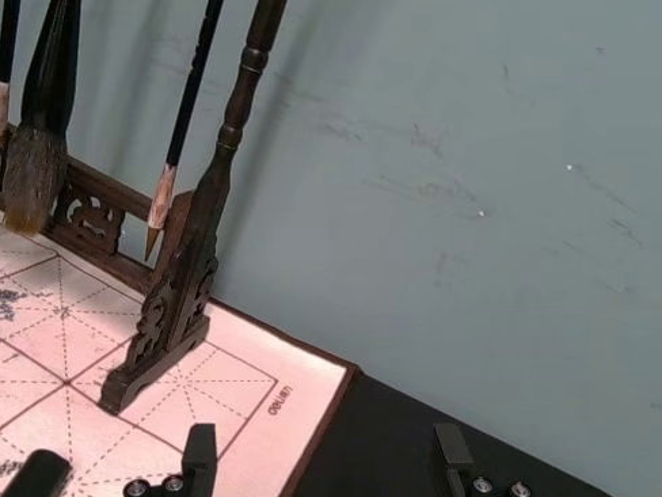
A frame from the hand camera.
- For this image, determine the depth of the spot at pixel (467, 257). Give it in centimetres. Tell me briefly.
- 39.6 cm, roughly.
- The spot at pixel (661, 121) is how far from the camera? Give it in centimetres. Tell me briefly.
- Approximately 34.8 cm.
- Is the spot at pixel (396, 448) out past 60 cm from the camera? Reply YES or NO.
- NO
- Find out if the spot at pixel (459, 7) is farther than 80 cm from the camera
Reply YES or NO.
- NO
- I'm checking: the spot at pixel (619, 253) further than 61 cm from the camera? Reply YES or NO.
- NO
- What is the depth value of the spot at pixel (139, 160)? Give it in centimetres. Tell me briefly.
- That's 43.1 cm.
- Camera-to-spot at pixel (220, 345) range? Give it in centimetres. Tell me briefly.
- I'd say 38.5 cm.
- Judging from the image, how far is the spot at pixel (139, 160) from the spot at pixel (459, 7)? Give it in centimetres. Tell me briefly.
- 26.4 cm or so.
